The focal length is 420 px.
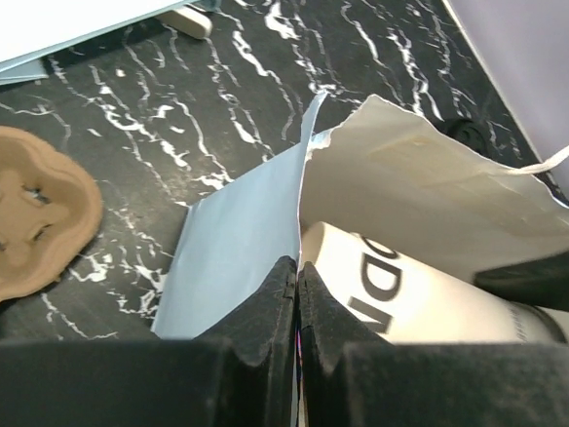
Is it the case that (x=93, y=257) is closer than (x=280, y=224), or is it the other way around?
(x=280, y=224)

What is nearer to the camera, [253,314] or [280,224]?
[253,314]

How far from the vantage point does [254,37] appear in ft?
1.431

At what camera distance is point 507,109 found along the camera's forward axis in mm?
572

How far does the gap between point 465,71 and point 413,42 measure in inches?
3.46

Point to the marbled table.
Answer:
(190, 67)

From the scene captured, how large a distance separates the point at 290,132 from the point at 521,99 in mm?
361

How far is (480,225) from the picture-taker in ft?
0.742

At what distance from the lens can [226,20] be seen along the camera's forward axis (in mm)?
426

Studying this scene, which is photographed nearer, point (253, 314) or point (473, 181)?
point (253, 314)

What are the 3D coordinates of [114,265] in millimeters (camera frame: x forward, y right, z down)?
(358, -142, 44)

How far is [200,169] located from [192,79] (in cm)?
8.7

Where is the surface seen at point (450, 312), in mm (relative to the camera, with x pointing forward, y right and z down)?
(165, 67, 40)

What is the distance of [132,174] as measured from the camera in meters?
0.373

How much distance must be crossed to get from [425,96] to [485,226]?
13.11 inches

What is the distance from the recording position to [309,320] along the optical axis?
0.089 m

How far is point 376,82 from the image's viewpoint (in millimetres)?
489

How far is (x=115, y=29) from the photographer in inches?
15.10
